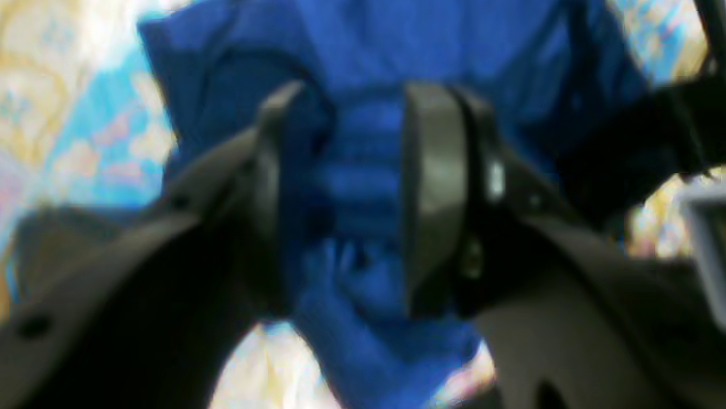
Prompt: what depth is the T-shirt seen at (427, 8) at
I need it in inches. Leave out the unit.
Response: 9.0

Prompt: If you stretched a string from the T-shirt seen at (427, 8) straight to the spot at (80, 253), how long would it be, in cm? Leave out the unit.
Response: 16.7

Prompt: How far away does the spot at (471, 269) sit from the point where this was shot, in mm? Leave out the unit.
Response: 97

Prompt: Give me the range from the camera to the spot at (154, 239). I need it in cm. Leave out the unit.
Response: 7.9

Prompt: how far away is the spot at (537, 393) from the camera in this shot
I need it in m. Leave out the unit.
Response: 0.084

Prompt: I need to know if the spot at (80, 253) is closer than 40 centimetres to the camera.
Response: Yes.

